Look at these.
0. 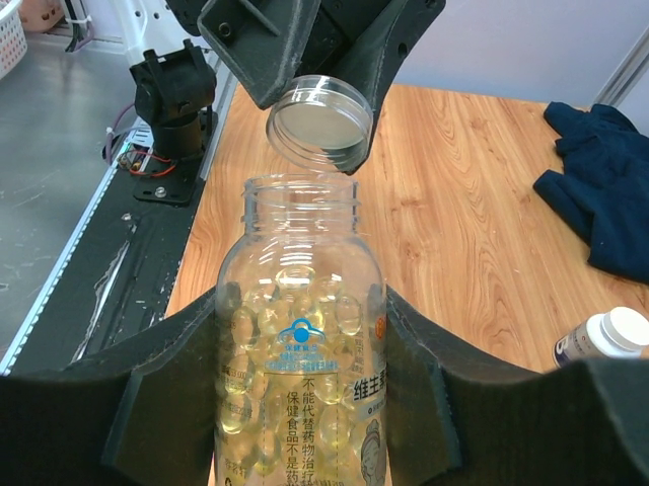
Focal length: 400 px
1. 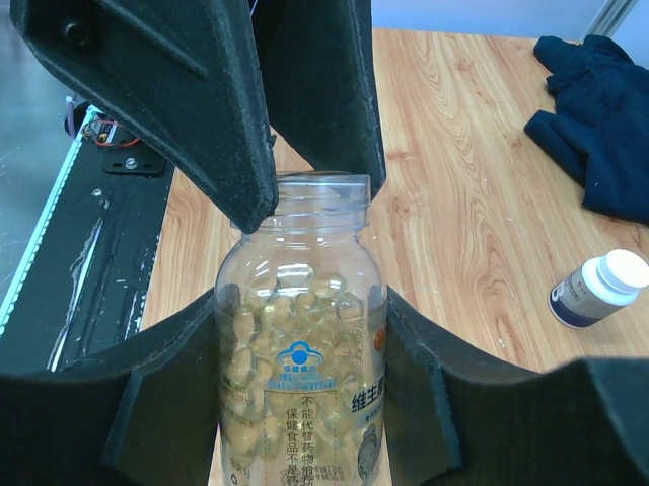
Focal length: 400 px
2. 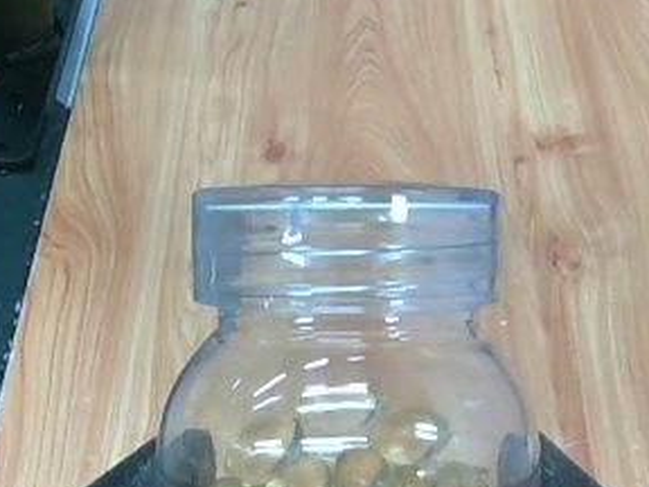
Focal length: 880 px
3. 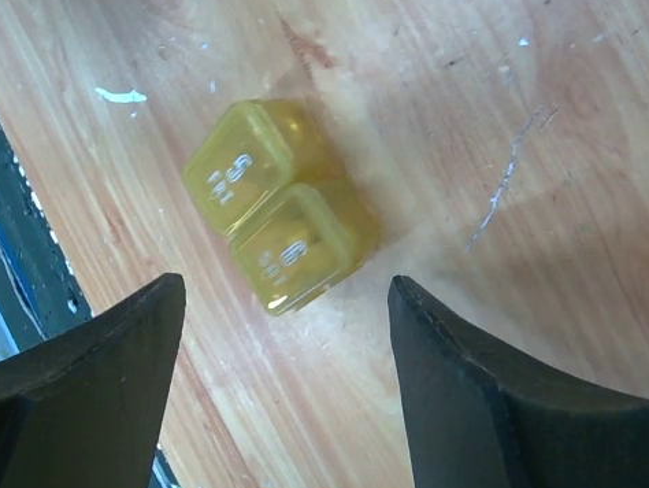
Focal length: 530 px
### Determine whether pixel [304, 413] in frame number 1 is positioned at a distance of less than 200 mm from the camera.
Yes

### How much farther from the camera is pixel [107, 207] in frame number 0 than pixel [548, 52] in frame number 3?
355 mm

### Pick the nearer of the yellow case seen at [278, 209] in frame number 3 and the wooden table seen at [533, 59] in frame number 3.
The wooden table

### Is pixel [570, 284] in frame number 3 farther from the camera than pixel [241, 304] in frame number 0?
Yes

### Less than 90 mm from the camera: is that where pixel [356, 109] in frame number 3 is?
No

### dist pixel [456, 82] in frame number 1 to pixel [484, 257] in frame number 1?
330 mm

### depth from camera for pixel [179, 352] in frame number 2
418 mm

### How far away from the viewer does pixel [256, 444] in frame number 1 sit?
102 mm

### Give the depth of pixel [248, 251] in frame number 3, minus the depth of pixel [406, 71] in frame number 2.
-389 mm

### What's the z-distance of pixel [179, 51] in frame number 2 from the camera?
552 mm

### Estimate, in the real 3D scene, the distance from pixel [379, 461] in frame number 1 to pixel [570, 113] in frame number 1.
643 mm

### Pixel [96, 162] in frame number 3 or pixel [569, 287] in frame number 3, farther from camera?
Pixel [96, 162] in frame number 3

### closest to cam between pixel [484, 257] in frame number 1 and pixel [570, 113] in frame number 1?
Pixel [484, 257] in frame number 1

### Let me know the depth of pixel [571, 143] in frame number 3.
125 mm

